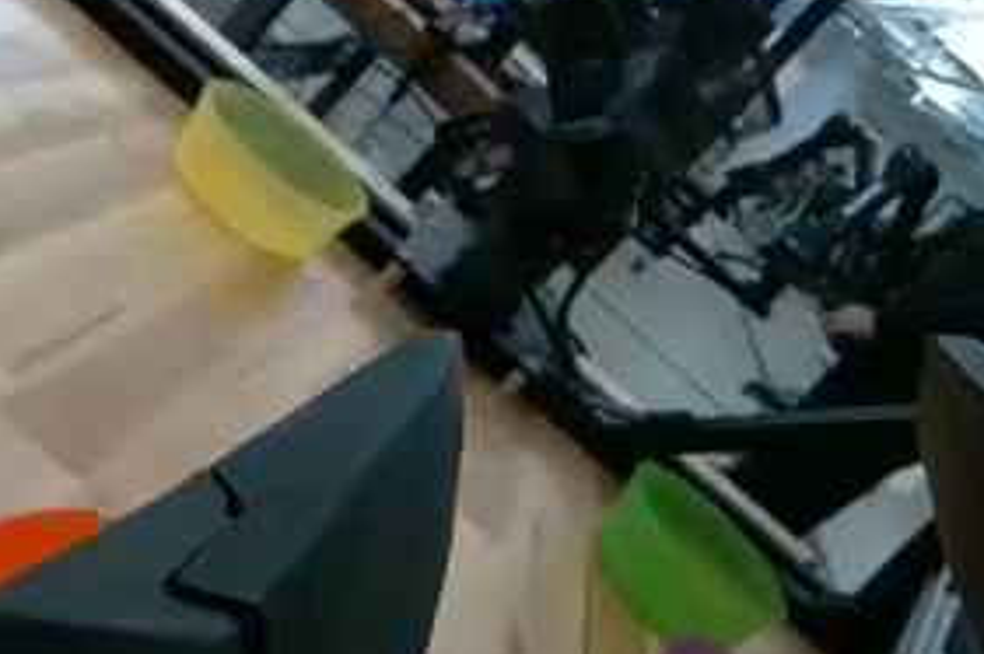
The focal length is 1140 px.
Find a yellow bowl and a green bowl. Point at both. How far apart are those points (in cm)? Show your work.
Yellow bowl: at (271, 180), depth: about 62.9 cm
Green bowl: at (684, 564), depth: about 62.8 cm
Offset in the image plane: about 31.3 cm
Depth offset = 62.9 - 62.8 = 0.1 cm
Total distance = sqrt(offset in the image plane^2 + depth offset^2) = sqrt(31.3^2 + 0.1^2) = 31.3 cm
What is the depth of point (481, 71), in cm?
183.8
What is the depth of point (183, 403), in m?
0.463
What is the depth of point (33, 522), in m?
0.296
